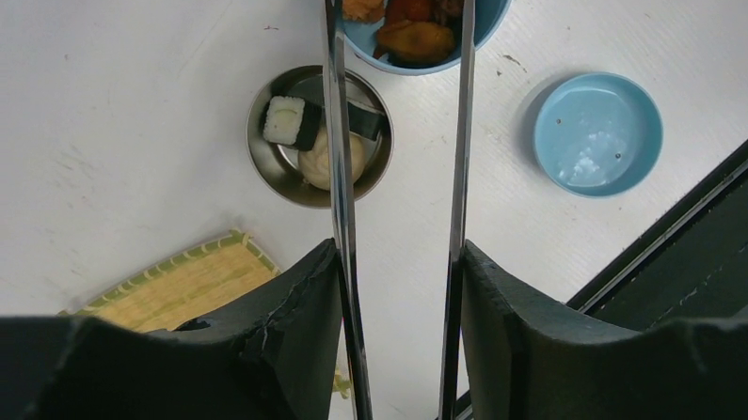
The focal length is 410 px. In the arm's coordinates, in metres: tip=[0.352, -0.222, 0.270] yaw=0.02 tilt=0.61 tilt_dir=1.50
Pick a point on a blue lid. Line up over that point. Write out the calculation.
Blue lid: pixel (599, 121)
Spot straight below the gripper: (388, 158)
Gap right in the image ≈ 0.199 m
Gap up in the image ≈ 0.027 m
Image right, in the arm's axes = (cos(yaw), sin(yaw)) = (cos(0.02), sin(0.02)) = (1.000, 0.020)
Image up, in the arm's axes = (-sin(yaw), cos(yaw)) = (-0.020, 1.000)
Move = gap right × image right + gap up × image up = 0.199 × (1.000, 0.020) + 0.027 × (-0.020, 1.000) = (0.198, 0.031) m
New position = tip + move = (0.352, -0.222) + (0.198, 0.031) = (0.550, -0.191) m
Distance to move = √(0.198² + 0.031²) = 0.200 m
Lined up already (within 0.02 m)? 0.200 ≥ 0.02, so no
